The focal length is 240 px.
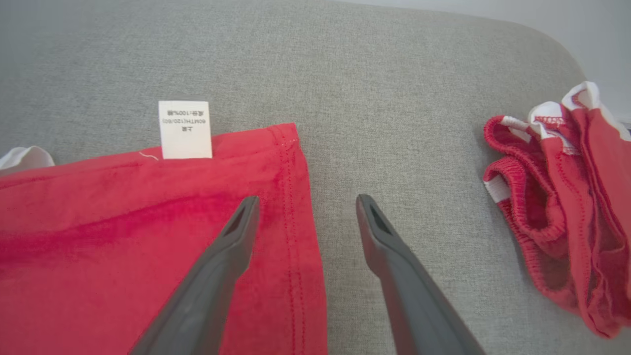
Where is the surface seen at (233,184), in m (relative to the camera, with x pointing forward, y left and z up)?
(0.143, 0.050, 0.006)

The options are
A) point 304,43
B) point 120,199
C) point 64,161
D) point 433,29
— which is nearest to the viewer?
point 120,199

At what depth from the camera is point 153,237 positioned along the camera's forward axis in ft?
0.446

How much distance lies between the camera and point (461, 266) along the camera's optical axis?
15.8cm

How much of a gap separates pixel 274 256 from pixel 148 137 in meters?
0.128

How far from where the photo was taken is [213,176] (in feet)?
0.459

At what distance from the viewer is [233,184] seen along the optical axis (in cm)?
14.3

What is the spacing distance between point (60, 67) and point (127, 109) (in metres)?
0.086

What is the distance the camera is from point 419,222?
0.165 meters

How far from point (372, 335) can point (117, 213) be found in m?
0.163

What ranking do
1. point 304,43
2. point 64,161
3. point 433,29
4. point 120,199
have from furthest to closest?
point 433,29, point 304,43, point 64,161, point 120,199

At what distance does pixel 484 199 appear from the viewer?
17.4cm

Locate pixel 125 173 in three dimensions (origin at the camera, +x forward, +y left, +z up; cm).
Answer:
(13.0, 10.7, 1.2)

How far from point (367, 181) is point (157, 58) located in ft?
0.671

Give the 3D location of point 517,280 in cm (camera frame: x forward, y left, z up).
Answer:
(15.8, -13.6, -5.8)

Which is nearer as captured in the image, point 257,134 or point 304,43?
point 257,134

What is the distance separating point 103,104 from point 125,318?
0.159 metres

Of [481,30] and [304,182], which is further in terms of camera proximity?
[481,30]

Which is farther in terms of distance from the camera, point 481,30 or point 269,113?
point 481,30

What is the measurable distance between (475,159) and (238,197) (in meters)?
0.179

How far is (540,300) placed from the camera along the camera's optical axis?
0.155m

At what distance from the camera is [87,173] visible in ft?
0.411

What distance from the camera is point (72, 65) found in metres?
0.190
